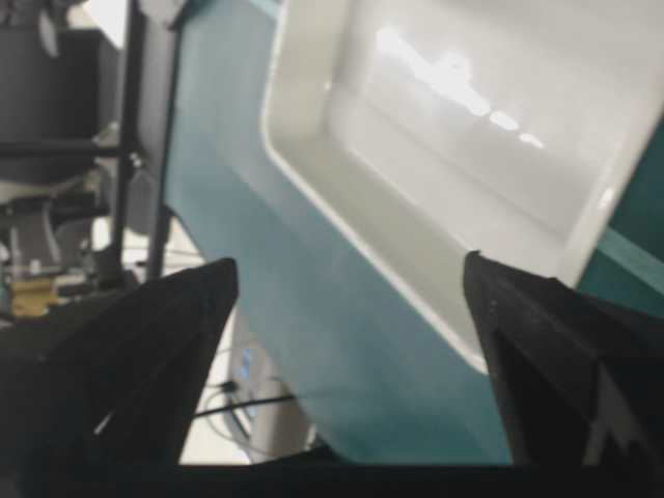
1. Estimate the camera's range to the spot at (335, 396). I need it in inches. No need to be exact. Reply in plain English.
Somewhere near 20 inches.
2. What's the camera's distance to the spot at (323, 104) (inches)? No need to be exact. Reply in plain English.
About 19 inches.
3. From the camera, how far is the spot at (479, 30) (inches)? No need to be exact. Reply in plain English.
13 inches from the camera.
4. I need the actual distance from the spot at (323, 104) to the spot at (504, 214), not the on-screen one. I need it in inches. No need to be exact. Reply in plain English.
My estimate is 7 inches.
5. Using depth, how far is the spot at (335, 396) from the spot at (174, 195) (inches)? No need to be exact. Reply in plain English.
Somewhere around 14 inches.
